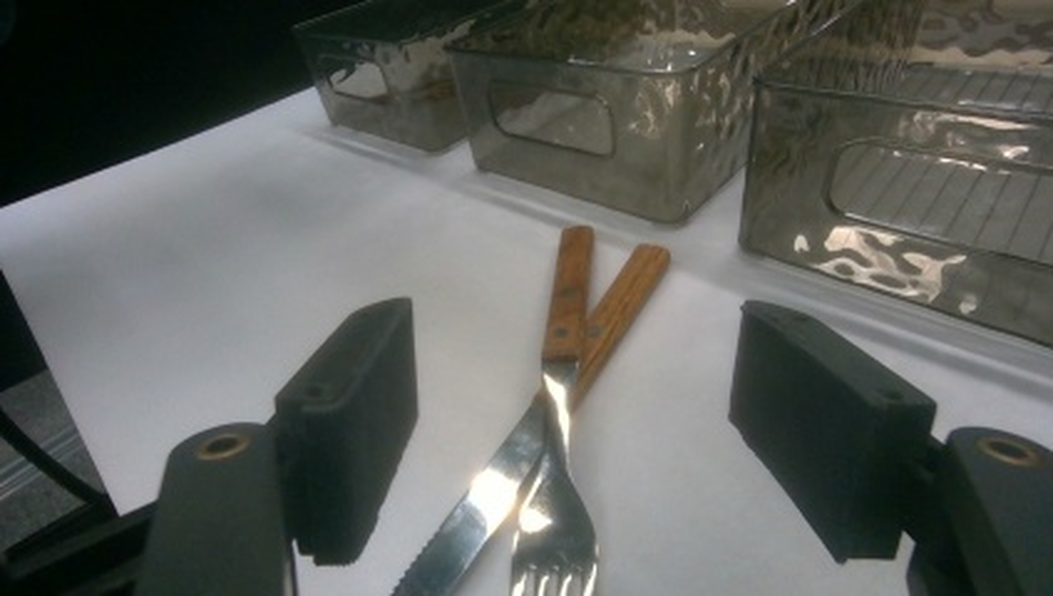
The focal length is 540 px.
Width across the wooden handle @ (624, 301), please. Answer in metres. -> 0.016 metres
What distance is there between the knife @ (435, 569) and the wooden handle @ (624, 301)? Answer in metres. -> 0.120 metres
